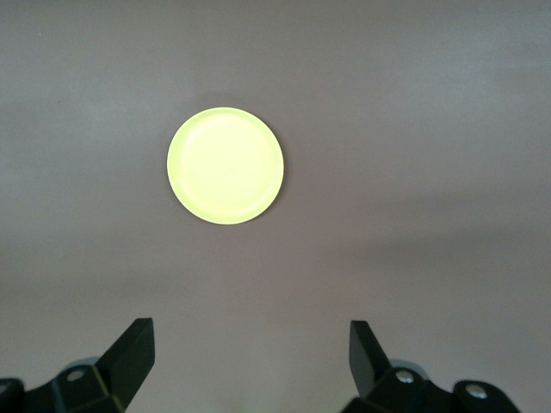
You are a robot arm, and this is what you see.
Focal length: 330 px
How much farther off is the spot at pixel <64, 340> than the spot at pixel <179, 97>?
9.2 cm
Estimate the distance that separates the spot at pixel <64, 340> and the spot at pixel <179, 97>.
49.1 cm
Of the two, the spot at pixel <472, 21> and the spot at pixel <23, 280>, which is closest to the camera?
the spot at pixel <472, 21>
